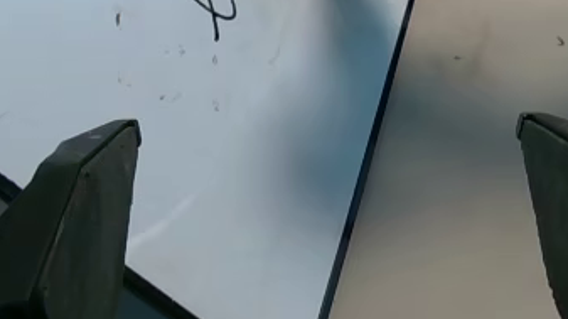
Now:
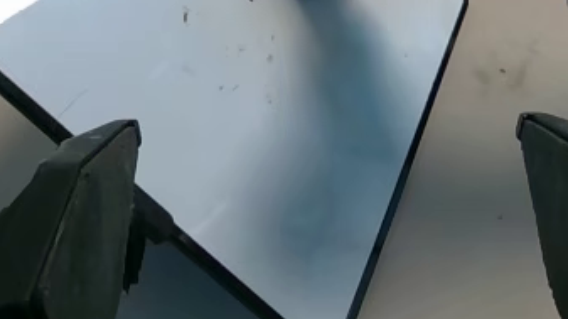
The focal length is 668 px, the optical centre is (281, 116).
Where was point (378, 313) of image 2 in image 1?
out of view
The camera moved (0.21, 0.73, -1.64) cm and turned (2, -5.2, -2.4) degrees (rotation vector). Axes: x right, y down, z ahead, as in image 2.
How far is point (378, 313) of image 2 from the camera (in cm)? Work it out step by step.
In image 1: out of view, so can't triangulate
Depth by eye ≈ 17.5 cm
